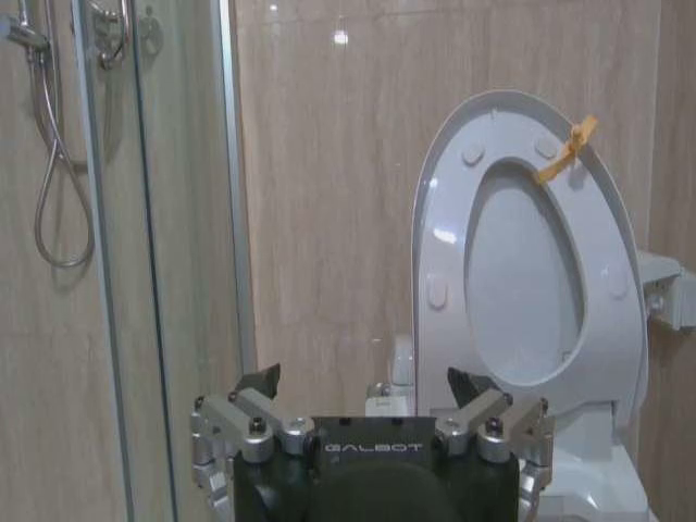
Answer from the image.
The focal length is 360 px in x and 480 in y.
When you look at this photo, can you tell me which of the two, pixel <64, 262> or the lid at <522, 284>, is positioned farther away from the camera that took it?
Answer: pixel <64, 262>
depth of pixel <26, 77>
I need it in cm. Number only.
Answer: 94.3
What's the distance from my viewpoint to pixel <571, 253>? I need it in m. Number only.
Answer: 0.625
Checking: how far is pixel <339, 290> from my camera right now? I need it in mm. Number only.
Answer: 959
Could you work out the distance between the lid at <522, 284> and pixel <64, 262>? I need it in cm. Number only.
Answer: 117.3
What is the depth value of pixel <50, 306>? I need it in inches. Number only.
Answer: 39.3
